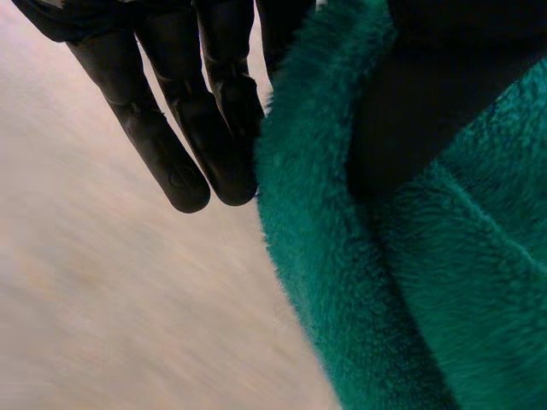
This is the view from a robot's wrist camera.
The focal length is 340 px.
Question: Please tell me the depth of the spot at pixel (231,377) as seen from the camera. Answer in a sentence.
Answer: It's 0.481m away.

Question: Taking depth into account, what's the distance between the spot at pixel (132,374) and the spot at pixel (79,79)? Tell me briefly.
Answer: roughly 0.420m

Question: Tell me if the spot at pixel (132,374) is beyond 0.2m from the camera. Return a boolean.
Answer: True

Question: What is the true 3D distance from the spot at pixel (178,395) to the spot at pixel (231,377)? Tell me briefly.
Answer: About 0.075m, straight-line.

Question: What is the depth value of the spot at pixel (25,256)? Answer in a sentence.
Answer: That's 0.443m.

Question: I'm wondering how far the spot at pixel (174,262) is from the spot at pixel (96,142). Answer in a sentence.
Answer: I'd say 0.206m.

Question: Report the depth value at the spot at pixel (178,395). Tell me briefly.
Answer: Roughly 0.460m.

